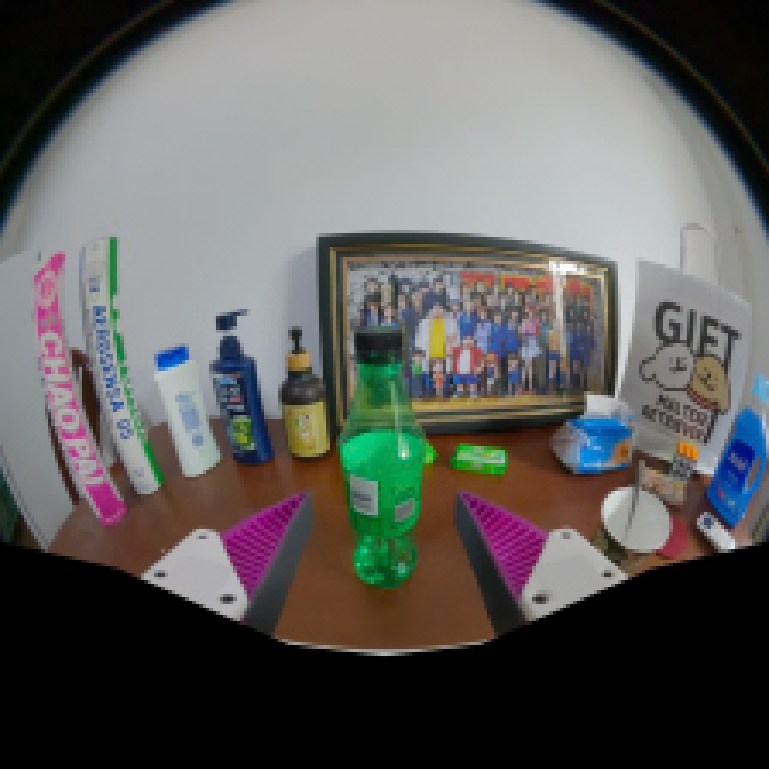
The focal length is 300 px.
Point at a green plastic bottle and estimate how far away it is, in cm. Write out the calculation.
Position in the image: (379, 441)
Opposite edges: (341, 456), (423, 456)
Size in pixels = 423 - 341 = 82 px
Real size ~ 5.6 cm
Depth = focal length * real size / size in pixels = 300 * 5.6 / 82 = 20.5 cm
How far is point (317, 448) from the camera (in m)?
0.456
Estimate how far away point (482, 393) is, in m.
0.525
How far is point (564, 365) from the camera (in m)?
0.525
